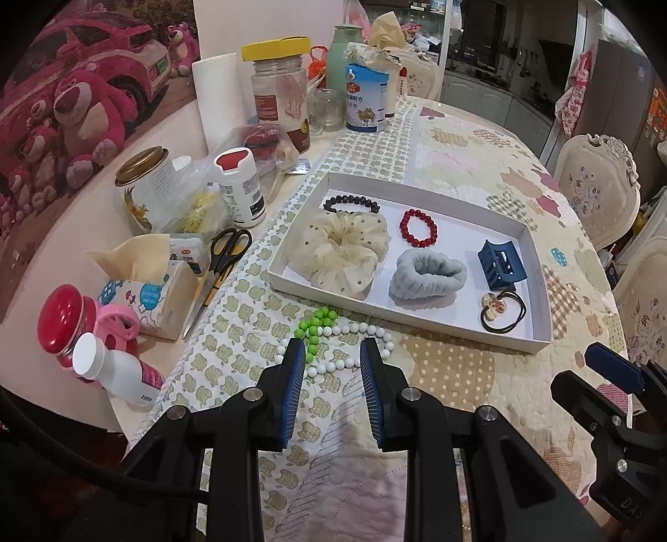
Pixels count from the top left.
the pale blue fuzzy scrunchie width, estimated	5.0 cm
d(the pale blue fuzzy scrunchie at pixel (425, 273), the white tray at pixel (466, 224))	16.2 cm
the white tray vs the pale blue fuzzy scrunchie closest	the pale blue fuzzy scrunchie
